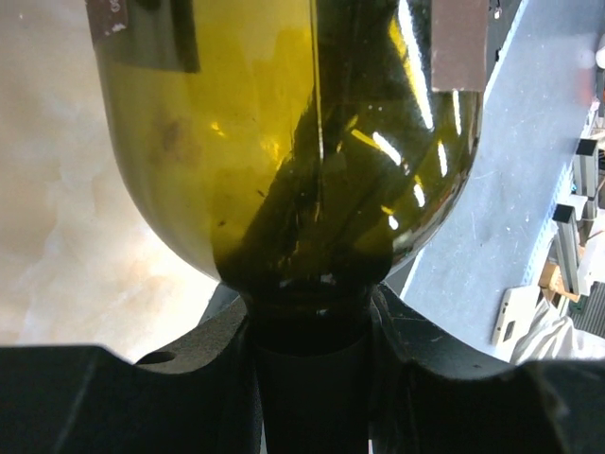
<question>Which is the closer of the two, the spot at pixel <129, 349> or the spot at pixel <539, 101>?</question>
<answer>the spot at pixel <129, 349></answer>
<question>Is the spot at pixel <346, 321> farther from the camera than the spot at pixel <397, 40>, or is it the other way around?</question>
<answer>the spot at pixel <346, 321></answer>
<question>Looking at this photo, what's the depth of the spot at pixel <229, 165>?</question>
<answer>6.1 cm</answer>
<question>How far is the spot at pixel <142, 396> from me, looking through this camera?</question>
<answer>4.4 cm</answer>
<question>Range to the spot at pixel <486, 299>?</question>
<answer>46.6 cm</answer>
